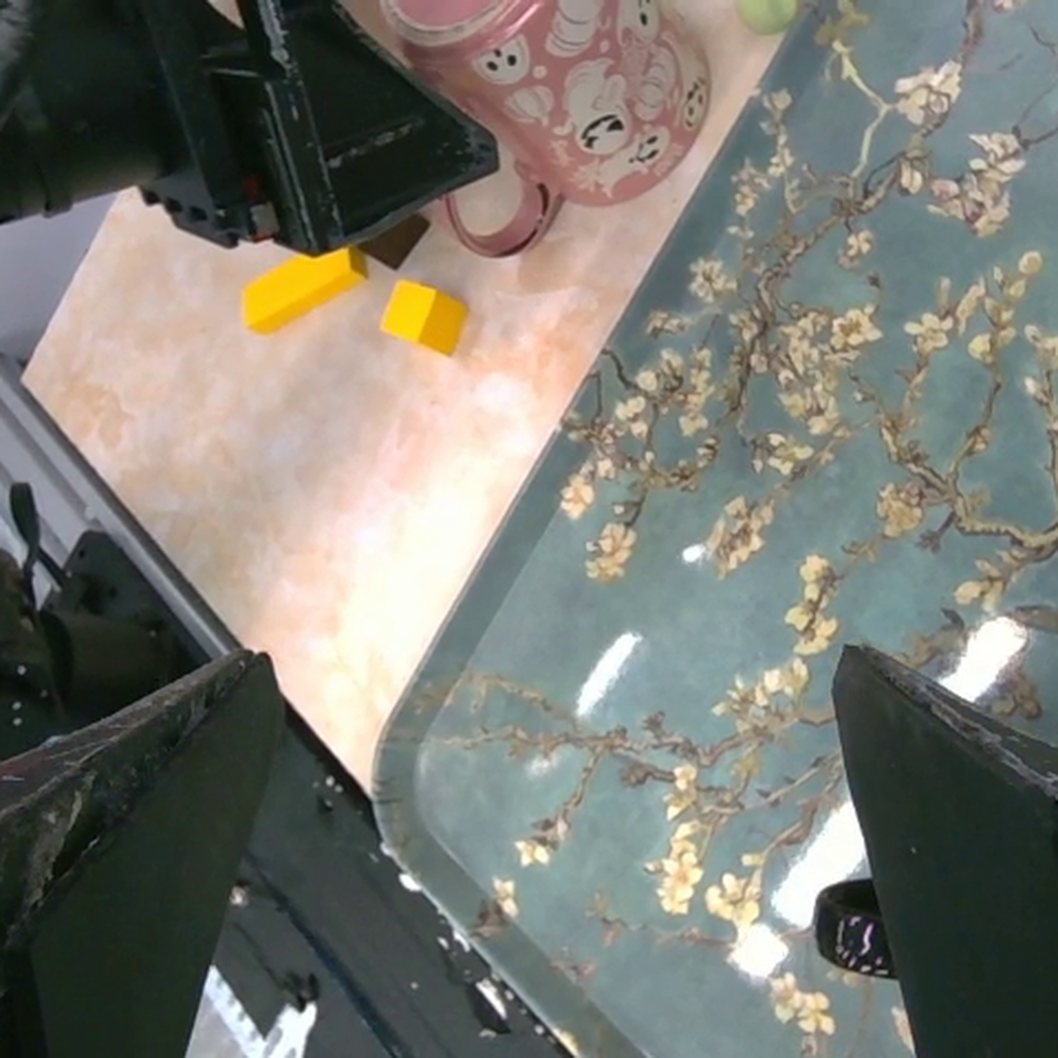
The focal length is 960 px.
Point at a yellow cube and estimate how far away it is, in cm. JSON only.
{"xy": [426, 314], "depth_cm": 42.8}
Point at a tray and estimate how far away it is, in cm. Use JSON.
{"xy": [926, 417], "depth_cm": 33.3}
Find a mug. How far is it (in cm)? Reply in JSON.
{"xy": [576, 76], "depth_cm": 33.7}
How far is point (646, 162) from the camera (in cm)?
39.2
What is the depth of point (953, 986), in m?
0.103
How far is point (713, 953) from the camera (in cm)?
34.3
